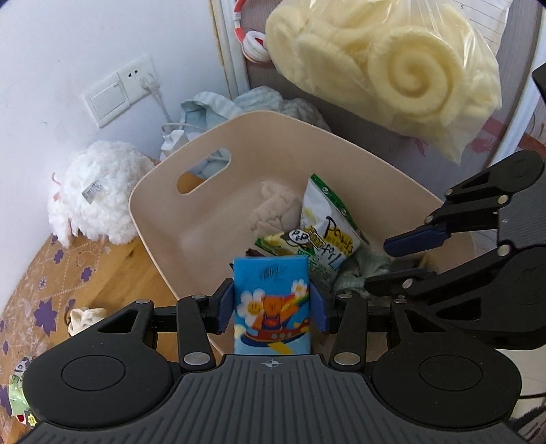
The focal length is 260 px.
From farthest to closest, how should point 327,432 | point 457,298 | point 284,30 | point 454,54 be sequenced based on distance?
point 284,30 → point 454,54 → point 457,298 → point 327,432

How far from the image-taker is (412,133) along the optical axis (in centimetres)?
30.0

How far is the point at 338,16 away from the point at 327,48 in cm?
4.6

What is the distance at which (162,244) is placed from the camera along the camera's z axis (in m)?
0.26

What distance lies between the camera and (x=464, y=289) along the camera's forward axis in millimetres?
100

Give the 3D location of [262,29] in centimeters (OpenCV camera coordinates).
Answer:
(-2.6, -47.7, 49.4)

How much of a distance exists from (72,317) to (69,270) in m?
0.14

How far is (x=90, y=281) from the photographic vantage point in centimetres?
31.0

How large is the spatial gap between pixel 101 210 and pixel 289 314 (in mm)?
283

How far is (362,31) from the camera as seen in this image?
0.21 metres

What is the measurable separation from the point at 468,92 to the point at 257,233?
300 mm

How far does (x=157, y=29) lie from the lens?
400 mm

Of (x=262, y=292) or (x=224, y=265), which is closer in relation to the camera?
(x=262, y=292)

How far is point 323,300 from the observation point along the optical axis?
0.372 feet

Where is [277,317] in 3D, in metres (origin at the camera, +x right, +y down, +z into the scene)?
(0.003, 0.052, 0.134)

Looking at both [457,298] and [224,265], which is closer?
[457,298]

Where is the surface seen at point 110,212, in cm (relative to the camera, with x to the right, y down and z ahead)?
(-21.5, -1.4, 28.6)

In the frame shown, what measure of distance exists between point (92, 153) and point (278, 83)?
1.673ft

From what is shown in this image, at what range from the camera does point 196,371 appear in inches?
2.18

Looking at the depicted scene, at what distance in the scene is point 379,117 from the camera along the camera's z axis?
30.9 centimetres

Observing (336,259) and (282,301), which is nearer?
(282,301)

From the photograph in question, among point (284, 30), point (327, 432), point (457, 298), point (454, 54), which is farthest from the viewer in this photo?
point (284, 30)

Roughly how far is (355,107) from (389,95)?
0.269ft
